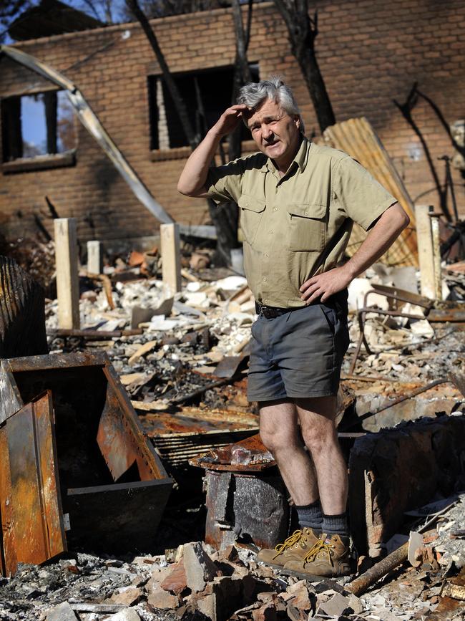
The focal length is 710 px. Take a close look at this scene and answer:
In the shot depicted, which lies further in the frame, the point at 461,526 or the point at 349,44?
the point at 349,44

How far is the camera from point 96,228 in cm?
1471

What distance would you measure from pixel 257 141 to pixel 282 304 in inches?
32.3

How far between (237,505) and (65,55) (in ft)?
42.3

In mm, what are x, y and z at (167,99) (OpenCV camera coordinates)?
(-1352, -4360, 14727)

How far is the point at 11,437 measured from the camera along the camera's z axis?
3.66 metres

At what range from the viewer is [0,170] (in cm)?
1534

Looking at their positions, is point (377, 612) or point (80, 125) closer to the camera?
point (377, 612)

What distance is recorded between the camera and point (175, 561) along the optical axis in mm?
3623

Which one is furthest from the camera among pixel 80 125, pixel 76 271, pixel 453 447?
pixel 80 125

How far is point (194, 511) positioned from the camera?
4.83 meters

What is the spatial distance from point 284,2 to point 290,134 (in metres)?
9.96

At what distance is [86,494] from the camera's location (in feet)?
11.6

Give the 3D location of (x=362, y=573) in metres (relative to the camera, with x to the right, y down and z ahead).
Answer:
(0.66, 1.34, 3.63)

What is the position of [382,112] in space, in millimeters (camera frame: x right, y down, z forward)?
(2728, -3607, 12977)

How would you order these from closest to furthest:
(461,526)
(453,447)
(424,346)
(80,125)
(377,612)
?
(377,612)
(461,526)
(453,447)
(424,346)
(80,125)

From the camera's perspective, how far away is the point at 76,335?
8.14 m

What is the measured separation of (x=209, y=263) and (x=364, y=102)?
4.08 m

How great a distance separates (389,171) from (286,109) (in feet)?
27.6

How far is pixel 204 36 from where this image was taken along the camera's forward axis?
13602 mm

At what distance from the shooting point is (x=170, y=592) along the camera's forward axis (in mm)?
3039

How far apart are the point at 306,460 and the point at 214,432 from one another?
4.02 feet

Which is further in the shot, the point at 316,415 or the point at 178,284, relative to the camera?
the point at 178,284
